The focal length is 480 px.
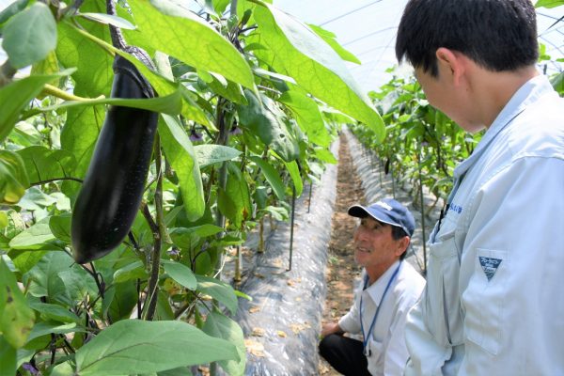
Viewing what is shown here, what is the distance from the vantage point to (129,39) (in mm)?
479

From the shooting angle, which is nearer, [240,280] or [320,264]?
[240,280]

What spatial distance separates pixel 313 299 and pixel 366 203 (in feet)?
13.6

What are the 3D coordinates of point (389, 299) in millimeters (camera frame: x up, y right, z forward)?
(-487, 471, 2102)

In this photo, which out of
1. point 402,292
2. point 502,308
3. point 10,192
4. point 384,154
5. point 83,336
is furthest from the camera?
point 384,154

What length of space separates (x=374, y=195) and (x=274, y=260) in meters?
3.70

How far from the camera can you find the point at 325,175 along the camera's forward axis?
8.62 m

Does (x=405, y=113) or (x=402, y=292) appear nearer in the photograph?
(x=402, y=292)

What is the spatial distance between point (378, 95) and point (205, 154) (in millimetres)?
5910

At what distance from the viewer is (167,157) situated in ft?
1.58

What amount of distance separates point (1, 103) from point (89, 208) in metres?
0.12

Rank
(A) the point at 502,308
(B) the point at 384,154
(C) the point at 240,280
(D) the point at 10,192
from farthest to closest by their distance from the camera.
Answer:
1. (B) the point at 384,154
2. (C) the point at 240,280
3. (A) the point at 502,308
4. (D) the point at 10,192

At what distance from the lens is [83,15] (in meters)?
0.34

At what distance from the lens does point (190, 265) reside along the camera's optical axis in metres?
1.01

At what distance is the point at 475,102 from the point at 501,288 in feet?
1.31

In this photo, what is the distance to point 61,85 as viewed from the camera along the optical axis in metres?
0.61

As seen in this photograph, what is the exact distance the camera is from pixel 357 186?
9.70 m

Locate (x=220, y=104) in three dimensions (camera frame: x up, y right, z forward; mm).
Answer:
(182, -134, 1049)

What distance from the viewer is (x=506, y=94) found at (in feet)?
3.05

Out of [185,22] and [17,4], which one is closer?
[185,22]

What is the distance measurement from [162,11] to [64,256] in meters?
0.59

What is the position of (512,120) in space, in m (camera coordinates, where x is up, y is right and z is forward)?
(0.12, 0.43, 0.89)

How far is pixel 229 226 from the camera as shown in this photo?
6.82 feet
